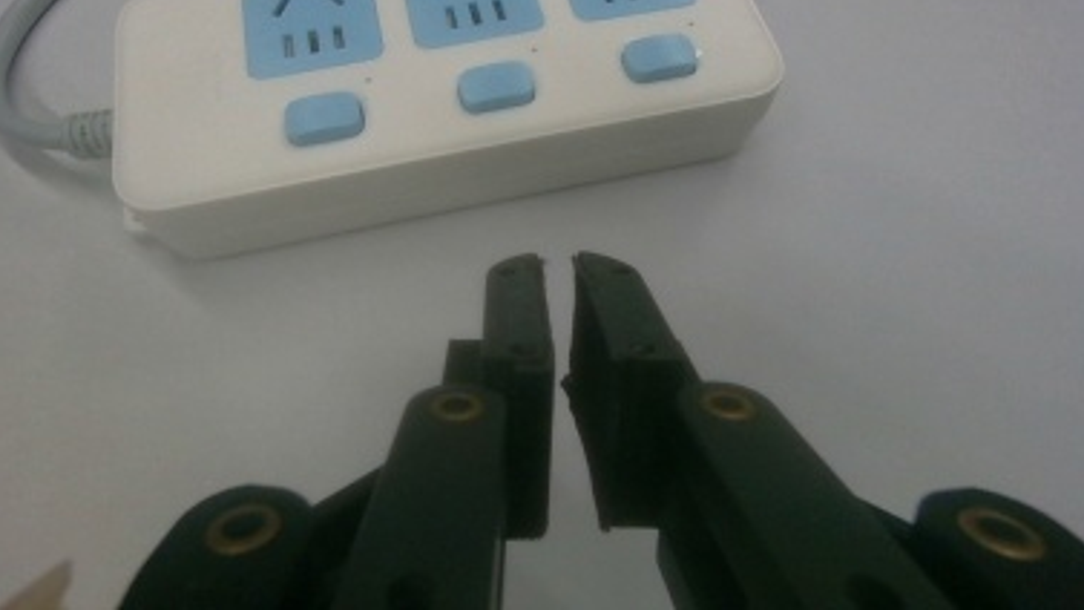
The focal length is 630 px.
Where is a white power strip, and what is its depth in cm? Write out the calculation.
Pixel: (366, 90)
Opposite edges: (115, 137), (755, 10)
Size in pixels = √((755 − 115)² + (137 − 10)²) = 652 px
True size ≈ 16.5 cm
Distance = focal length × true size / size in pixels = 630 × 16.5 / 652 = 15.9 cm
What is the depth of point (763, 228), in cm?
17.3
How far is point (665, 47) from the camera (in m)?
0.157
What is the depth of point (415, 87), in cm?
15.4
